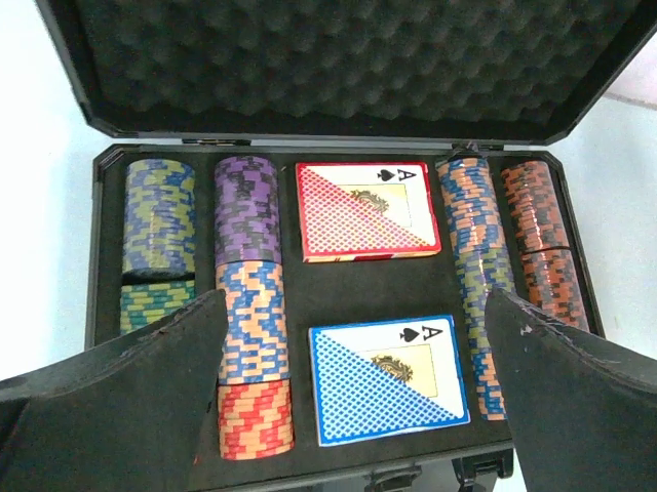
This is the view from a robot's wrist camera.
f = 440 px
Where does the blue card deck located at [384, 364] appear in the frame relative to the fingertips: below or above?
In the frame, the blue card deck located at [384, 364] is below the fingertips.
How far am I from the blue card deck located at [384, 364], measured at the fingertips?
It measures 0.123 metres.
